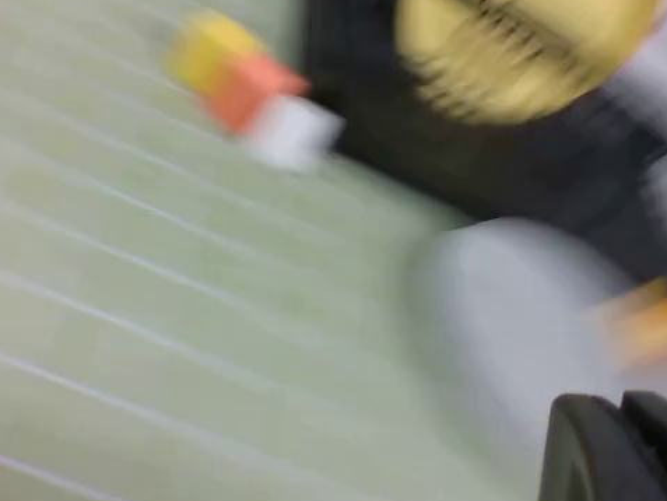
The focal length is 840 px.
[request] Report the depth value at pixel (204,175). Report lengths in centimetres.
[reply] 45.6 centimetres
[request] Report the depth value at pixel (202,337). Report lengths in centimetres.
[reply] 37.0 centimetres
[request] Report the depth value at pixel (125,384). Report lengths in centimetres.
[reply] 32.8 centimetres
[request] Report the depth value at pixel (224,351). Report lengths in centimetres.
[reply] 37.2 centimetres
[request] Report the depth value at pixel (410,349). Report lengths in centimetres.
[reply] 45.7 centimetres
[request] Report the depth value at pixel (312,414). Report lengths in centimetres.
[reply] 37.9 centimetres
